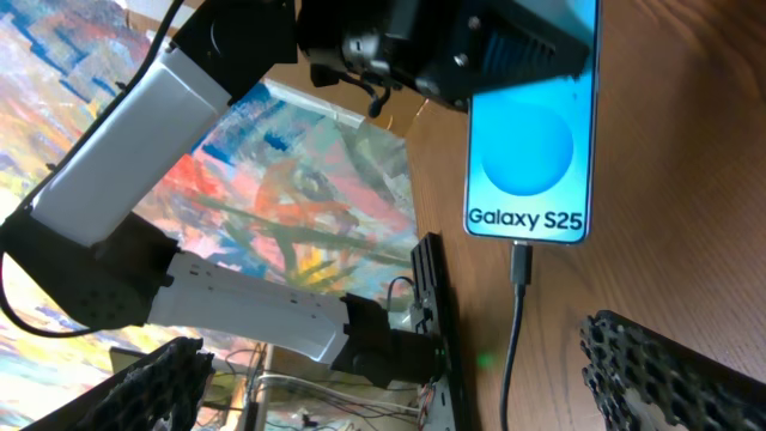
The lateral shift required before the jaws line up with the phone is 8.2 cm to the right.
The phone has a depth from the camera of 20.8 cm.
